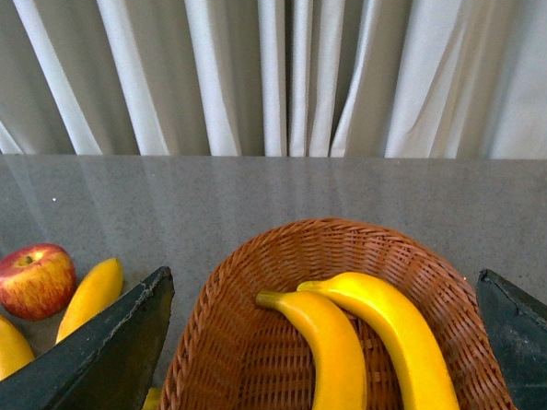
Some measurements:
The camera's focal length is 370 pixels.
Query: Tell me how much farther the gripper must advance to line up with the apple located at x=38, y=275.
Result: about 19.4 centimeters
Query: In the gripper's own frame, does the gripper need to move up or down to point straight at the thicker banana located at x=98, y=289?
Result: down
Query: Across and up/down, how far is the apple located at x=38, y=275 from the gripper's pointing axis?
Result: left by 26.1 centimeters / down by 17.6 centimeters
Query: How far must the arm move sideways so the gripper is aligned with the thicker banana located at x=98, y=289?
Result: left by 20.3 centimeters
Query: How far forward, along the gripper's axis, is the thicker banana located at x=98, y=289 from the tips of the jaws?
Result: about 19.0 centimeters
